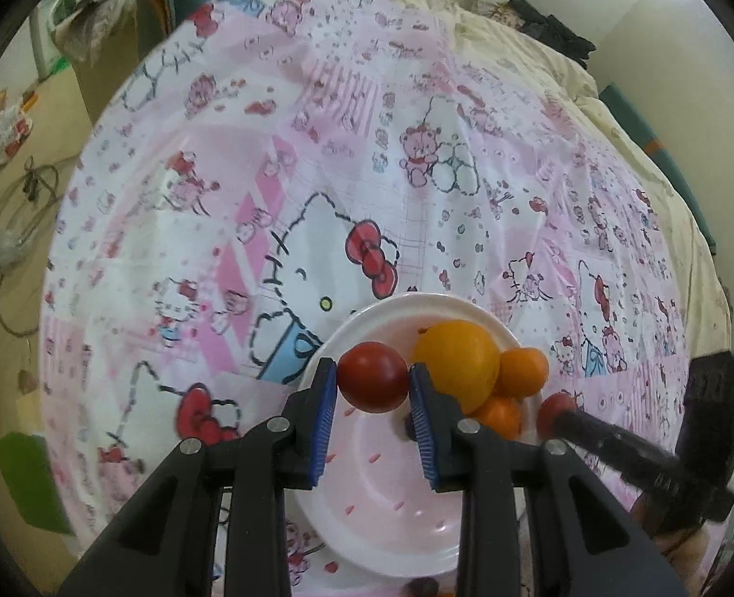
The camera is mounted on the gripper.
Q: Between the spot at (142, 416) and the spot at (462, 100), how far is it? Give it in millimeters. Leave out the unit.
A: 481
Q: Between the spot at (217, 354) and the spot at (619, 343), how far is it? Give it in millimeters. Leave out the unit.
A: 431
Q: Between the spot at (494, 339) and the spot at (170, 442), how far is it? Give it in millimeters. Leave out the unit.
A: 226
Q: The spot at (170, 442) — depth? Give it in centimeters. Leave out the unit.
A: 11.5
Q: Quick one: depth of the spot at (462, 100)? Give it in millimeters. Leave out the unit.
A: 335
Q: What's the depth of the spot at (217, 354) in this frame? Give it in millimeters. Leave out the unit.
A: 144
